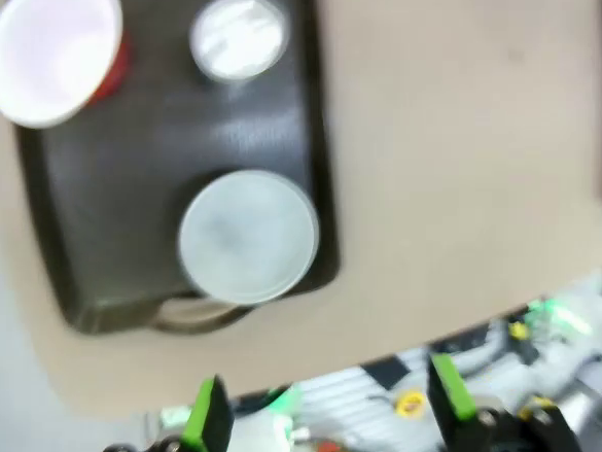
### Where along the depth axis is the spot at column 274, row 277, counting from the camera in metres? Use a full sentence.
The spot at column 274, row 277 sits 0.348 metres from the camera.

### Where along the depth axis is the spot at column 210, row 201, counting from the camera in metres? Use a full sentence.
The spot at column 210, row 201 sits 0.332 metres from the camera.

### Where along the depth axis is the spot at column 366, row 143, counting from the camera in metres? Use a full sentence.
The spot at column 366, row 143 sits 0.383 metres from the camera.

